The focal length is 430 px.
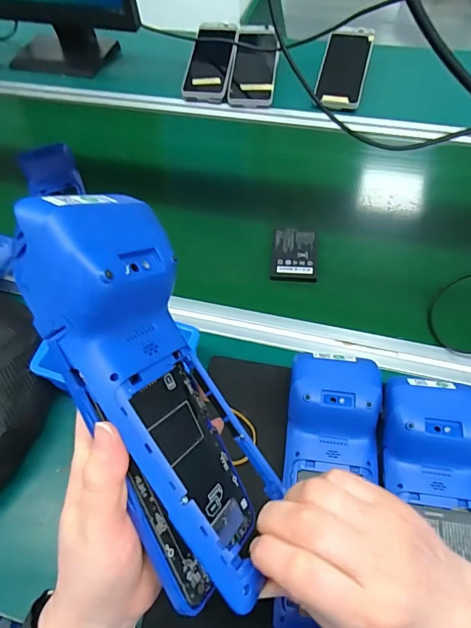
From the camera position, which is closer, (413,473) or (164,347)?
(164,347)

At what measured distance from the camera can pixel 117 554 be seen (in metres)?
0.210

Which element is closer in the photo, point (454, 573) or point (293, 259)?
point (454, 573)

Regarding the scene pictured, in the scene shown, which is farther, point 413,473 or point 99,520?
point 413,473

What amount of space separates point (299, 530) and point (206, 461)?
0.281 feet

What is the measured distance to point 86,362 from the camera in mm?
212

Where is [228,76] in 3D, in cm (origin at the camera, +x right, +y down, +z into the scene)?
(-1.3, -43.3, 77.7)

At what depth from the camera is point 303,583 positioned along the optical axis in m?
0.185

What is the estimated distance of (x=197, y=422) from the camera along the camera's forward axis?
0.272 metres

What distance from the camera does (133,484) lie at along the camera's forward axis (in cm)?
21.9

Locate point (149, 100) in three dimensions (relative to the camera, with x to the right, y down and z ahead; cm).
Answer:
(-15.5, -38.5, 76.8)

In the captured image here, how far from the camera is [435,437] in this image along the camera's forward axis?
13.94 inches

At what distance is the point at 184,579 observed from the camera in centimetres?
22.4

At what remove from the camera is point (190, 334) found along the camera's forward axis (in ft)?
1.407

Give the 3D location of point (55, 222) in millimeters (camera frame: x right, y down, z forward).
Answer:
(-84, -42, 199)

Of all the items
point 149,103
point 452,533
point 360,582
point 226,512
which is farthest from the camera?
point 149,103

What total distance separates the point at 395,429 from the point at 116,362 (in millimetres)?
260

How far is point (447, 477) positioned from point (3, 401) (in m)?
0.400

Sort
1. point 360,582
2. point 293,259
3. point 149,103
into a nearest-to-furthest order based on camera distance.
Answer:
point 360,582
point 293,259
point 149,103

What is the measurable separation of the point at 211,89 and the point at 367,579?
2.595 ft

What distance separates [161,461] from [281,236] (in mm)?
407

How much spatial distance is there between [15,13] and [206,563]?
108.6 cm

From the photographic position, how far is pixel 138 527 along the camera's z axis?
218mm
